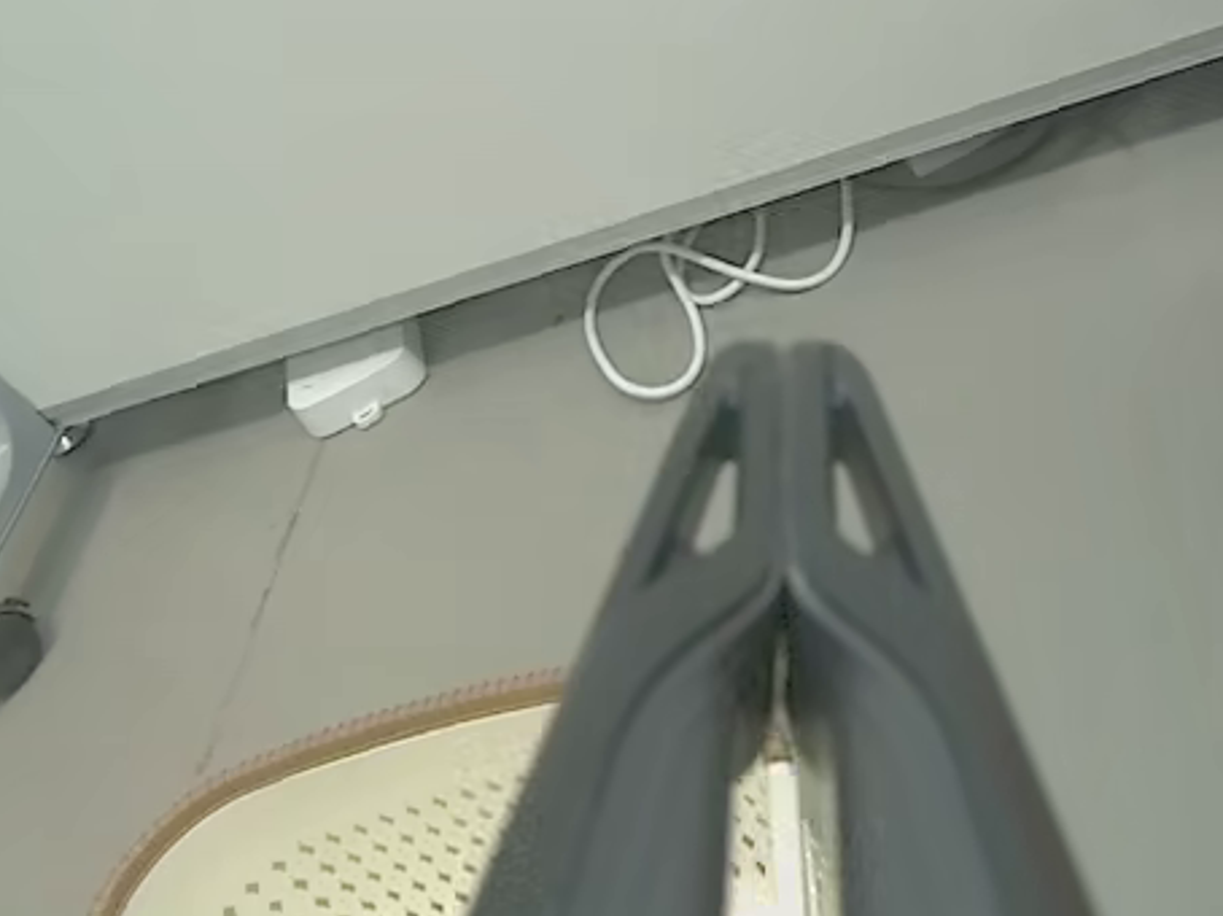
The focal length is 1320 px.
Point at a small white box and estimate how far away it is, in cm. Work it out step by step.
Location: (362, 373)
Edges: (288, 404), (424, 361)
Size in pixels = sqrt((424 - 288)**2 + (404 - 361)**2) = 143 px
Physical size ~ 9.7 cm
Depth = focal length * physical size / size in pixels = 1320 * 9.7 / 143 = 89.5 cm
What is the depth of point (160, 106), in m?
0.768
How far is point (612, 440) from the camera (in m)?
0.815
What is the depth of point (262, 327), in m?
0.886
